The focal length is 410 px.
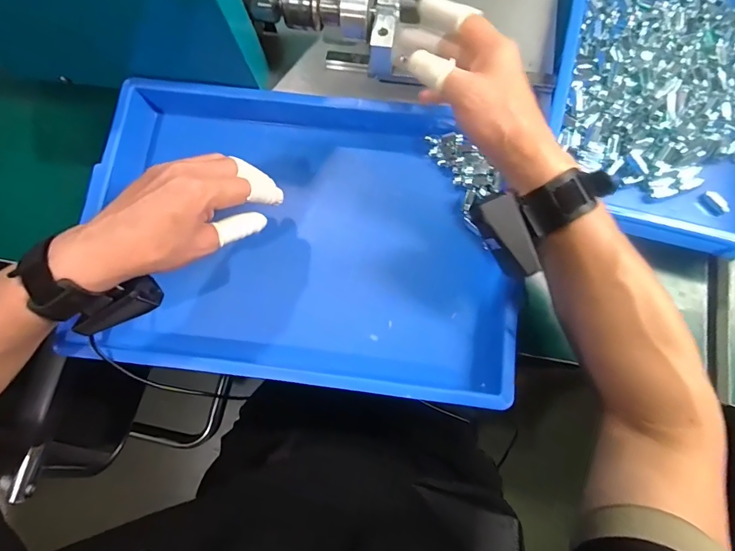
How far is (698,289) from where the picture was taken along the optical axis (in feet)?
1.35

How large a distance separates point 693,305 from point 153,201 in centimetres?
50.5

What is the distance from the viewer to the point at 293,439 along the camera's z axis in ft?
1.66

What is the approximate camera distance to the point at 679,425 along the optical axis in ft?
0.91

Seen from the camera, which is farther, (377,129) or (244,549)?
(377,129)

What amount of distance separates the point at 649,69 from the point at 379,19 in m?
0.28

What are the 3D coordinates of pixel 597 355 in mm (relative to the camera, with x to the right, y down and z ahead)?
(178, 62, 319)

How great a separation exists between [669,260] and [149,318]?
0.54m

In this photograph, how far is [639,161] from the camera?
421 millimetres

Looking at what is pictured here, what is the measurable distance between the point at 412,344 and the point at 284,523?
0.19m

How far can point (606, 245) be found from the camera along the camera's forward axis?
0.995ft

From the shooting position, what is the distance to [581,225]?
0.31m

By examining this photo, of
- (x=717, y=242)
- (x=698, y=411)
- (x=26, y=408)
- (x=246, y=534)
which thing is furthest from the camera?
(x=26, y=408)

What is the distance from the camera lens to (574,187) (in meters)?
0.30

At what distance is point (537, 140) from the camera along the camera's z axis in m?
0.31

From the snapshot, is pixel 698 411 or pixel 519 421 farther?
pixel 519 421

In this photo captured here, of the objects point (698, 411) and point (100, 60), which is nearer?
point (698, 411)

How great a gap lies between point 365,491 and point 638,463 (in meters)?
0.23

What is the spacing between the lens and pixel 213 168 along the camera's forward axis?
0.34 m

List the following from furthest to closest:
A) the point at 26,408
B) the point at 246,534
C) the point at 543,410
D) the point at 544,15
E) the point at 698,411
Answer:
1. the point at 543,410
2. the point at 26,408
3. the point at 544,15
4. the point at 246,534
5. the point at 698,411

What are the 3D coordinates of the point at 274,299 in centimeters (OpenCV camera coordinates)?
(-9.5, 2.4, 42.9)

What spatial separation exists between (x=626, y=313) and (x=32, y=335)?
44.2cm

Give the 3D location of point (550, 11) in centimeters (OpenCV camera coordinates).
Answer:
(20.4, -29.4, 45.1)
